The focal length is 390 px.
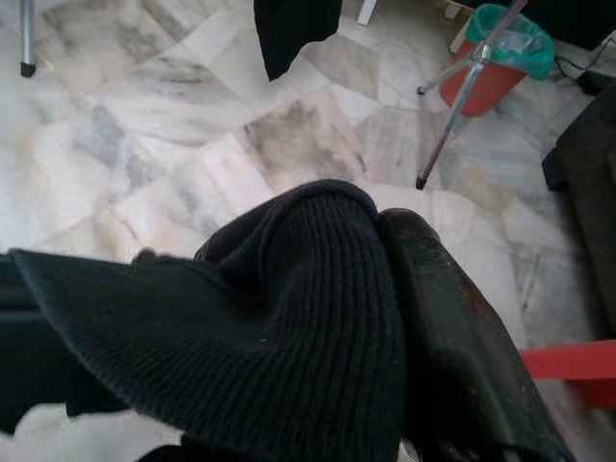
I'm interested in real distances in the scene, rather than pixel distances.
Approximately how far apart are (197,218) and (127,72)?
1.452ft

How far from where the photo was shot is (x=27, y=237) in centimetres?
74.9

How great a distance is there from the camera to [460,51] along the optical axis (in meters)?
1.171

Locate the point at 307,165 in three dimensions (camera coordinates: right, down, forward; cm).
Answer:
(-0.5, -15.6, 97.0)

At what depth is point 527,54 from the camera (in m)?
1.078

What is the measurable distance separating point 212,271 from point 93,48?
111.8 centimetres

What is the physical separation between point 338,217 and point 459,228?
1014mm

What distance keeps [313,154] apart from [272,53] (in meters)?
0.261

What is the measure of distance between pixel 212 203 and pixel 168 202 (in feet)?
0.300

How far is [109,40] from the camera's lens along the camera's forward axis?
3.249 feet

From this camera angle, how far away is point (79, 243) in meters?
0.764

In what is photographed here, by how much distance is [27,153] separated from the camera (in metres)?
0.814

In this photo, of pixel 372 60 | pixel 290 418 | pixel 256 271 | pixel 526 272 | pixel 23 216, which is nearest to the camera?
pixel 290 418

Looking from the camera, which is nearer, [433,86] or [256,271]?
[256,271]

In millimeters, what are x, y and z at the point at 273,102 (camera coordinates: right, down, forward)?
(-96, -335, 1037)

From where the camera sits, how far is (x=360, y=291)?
2.35 inches

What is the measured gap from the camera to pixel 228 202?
87.1 cm

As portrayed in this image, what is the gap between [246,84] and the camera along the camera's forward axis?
104.2 centimetres

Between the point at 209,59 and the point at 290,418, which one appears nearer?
the point at 290,418

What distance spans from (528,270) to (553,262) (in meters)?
0.095

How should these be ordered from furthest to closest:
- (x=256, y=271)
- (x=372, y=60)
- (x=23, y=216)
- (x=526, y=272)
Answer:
1. (x=372, y=60)
2. (x=526, y=272)
3. (x=23, y=216)
4. (x=256, y=271)

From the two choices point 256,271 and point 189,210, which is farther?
point 189,210

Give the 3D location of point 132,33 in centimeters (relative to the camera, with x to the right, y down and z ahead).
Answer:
(-47.1, -51.6, 101.9)
